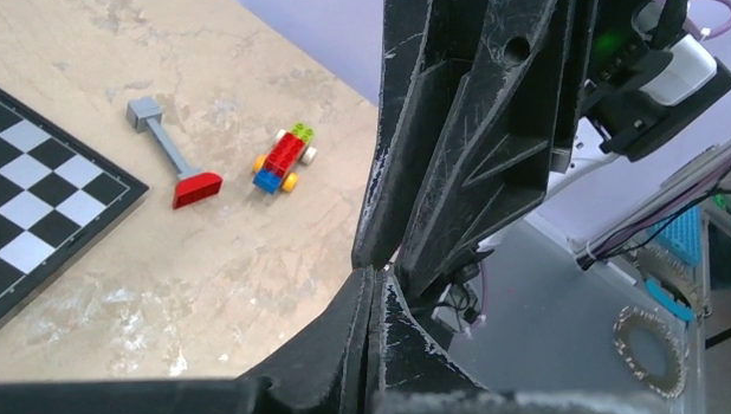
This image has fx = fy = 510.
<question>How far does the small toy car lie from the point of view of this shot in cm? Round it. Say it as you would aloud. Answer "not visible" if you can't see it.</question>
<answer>sixty-nine centimetres</answer>
